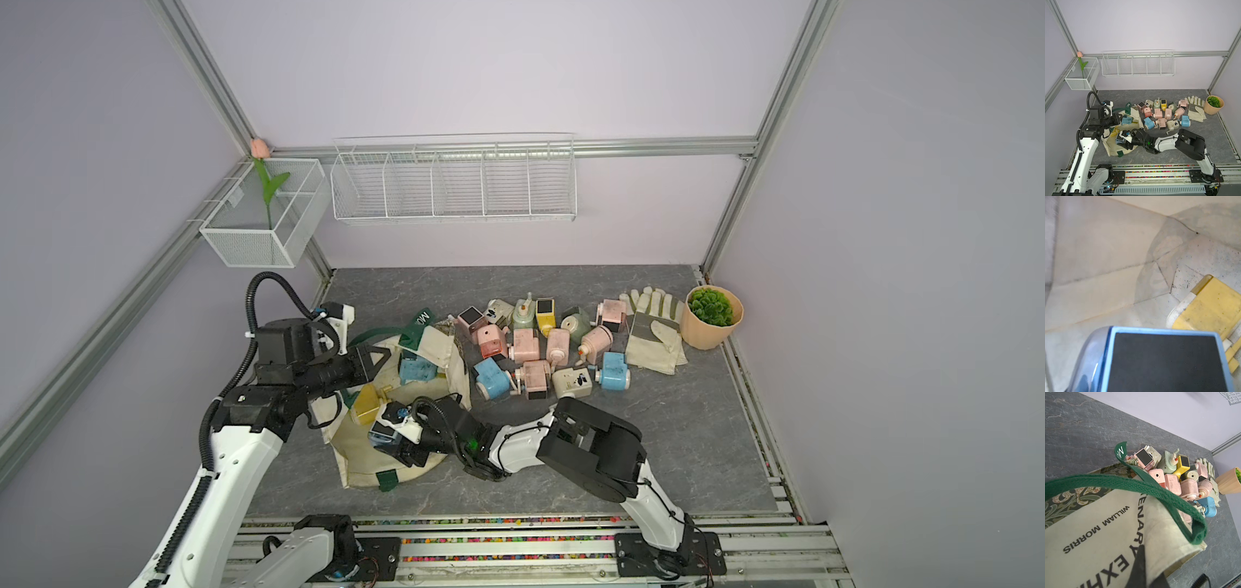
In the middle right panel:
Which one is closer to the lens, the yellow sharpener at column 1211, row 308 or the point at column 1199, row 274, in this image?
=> The yellow sharpener at column 1211, row 308.
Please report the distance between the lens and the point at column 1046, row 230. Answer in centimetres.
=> Approximately 9.5 centimetres.
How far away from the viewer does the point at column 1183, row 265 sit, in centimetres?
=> Approximately 25.5 centimetres.
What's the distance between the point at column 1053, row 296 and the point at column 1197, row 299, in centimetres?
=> Approximately 15.9 centimetres.
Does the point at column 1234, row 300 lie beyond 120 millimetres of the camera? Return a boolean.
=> True
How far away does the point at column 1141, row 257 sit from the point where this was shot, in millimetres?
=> Approximately 196 millimetres.
